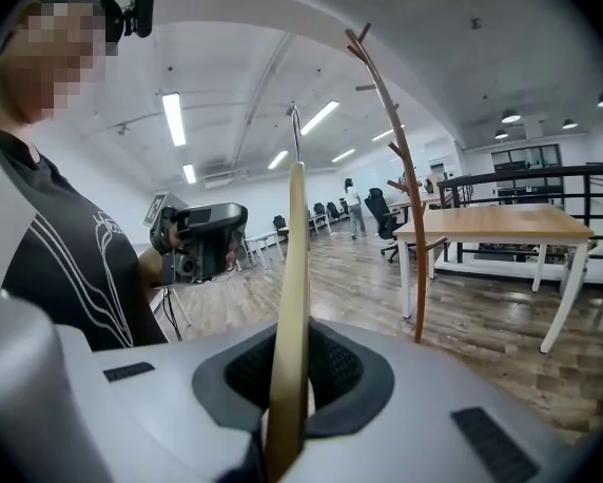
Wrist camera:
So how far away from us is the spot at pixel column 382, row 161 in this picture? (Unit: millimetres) 5094 mm.
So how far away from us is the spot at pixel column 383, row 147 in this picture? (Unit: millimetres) 4936 mm.
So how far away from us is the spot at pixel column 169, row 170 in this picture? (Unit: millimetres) 3136 mm.
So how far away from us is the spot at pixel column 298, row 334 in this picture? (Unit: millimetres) 84 mm.
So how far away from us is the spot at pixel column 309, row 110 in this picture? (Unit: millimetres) 3021 mm.
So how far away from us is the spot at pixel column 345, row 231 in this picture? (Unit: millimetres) 5031 mm.
